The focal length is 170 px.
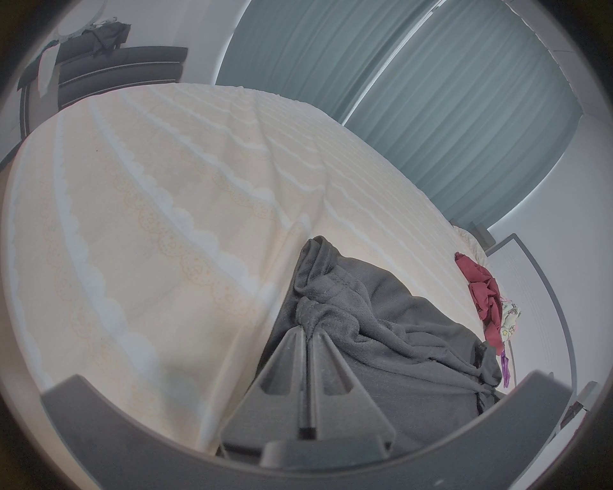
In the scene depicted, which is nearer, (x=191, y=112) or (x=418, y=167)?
(x=191, y=112)

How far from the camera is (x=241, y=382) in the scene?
7.1cm

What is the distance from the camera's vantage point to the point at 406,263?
247 millimetres

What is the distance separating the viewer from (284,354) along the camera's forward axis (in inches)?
2.53

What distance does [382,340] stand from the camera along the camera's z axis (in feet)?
0.38

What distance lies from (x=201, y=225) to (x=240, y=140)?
176 millimetres

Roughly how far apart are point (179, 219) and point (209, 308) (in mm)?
73

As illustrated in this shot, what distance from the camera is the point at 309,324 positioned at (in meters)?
0.09

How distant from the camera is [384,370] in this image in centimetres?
10.6

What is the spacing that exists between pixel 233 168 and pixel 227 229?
0.09 meters

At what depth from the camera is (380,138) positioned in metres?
1.21

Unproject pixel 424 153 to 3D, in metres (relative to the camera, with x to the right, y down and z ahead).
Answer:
(1.037, -0.803, 1.132)

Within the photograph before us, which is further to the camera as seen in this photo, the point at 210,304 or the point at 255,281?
the point at 255,281

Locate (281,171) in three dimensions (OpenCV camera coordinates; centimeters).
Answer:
(-3.4, -10.1, 21.6)

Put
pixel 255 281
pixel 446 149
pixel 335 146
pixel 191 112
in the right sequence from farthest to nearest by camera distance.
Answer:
1. pixel 446 149
2. pixel 335 146
3. pixel 191 112
4. pixel 255 281

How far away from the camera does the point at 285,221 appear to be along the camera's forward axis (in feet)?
0.54

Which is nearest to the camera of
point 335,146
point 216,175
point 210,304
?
point 210,304

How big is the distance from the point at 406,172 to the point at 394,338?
163.1 cm

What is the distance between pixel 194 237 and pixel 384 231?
0.894ft

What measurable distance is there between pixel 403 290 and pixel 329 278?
0.11m

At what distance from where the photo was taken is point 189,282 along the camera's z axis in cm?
8.9

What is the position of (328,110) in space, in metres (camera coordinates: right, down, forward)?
(0.208, -1.210, 1.228)

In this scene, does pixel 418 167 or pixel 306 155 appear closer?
pixel 306 155
